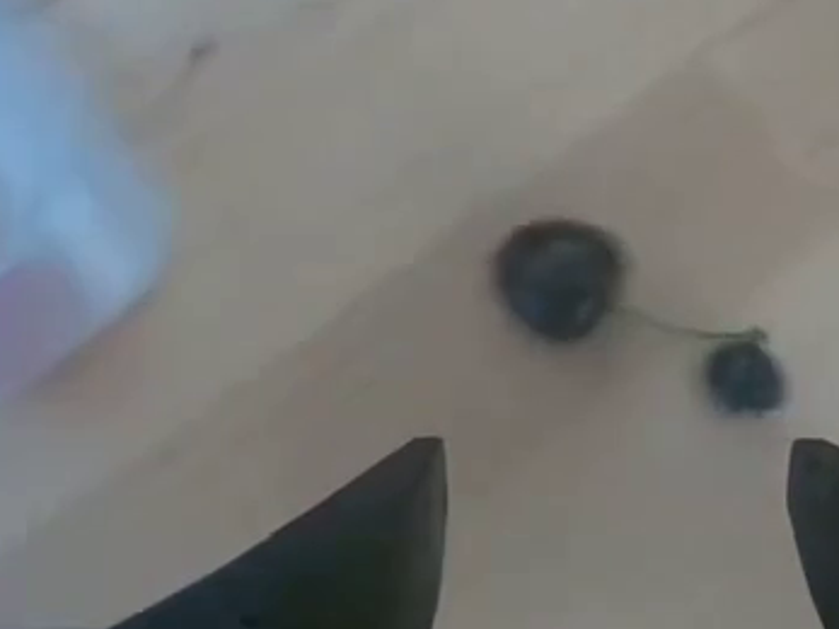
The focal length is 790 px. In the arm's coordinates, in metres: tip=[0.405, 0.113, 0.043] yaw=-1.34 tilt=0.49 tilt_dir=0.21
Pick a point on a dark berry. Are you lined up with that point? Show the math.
Dark berry: pixel (559, 264)
Spot straight below the gripper: (580, 474)
Error right in the picture ≈ -0.004 m
Error up in the picture ≈ 0.042 m
Picture right, in the arm's axes = (cos(yaw), sin(yaw)) = (cos(-1.34), sin(-1.34)) = (0.229, -0.973)
Picture up, in the arm's axes = (-sin(yaw), cos(yaw)) = (0.973, 0.229)
Move = error right × picture right + error up × picture up = -0.004 × (0.229, -0.973) + 0.042 × (0.973, 0.229) = (0.040, 0.014) m
Target = tip + move = (0.405, 0.113) + (0.040, 0.014) = (0.445, 0.127) m
Length of the move = √(0.040² + 0.014²) = 0.042 m
Lined up (within 0.02 m)? 0.042 ≥ 0.02, so no
